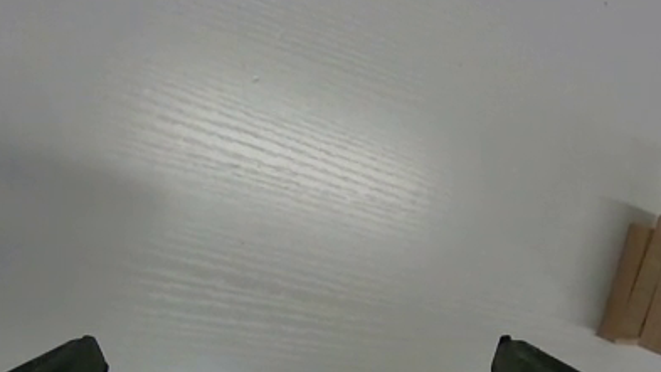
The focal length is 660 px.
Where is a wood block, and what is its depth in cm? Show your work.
Location: (638, 238)
Edges: (615, 342), (648, 226)
Size in pixels = sqrt((648 - 615)**2 + (342 - 226)**2) = 121 px
Real size ~ 7.4 cm
Depth = focal length * real size / size in pixels = 660 * 7.4 / 121 = 40.4 cm
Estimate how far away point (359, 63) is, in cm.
30.0
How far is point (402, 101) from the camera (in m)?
0.315
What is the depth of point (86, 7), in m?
0.247
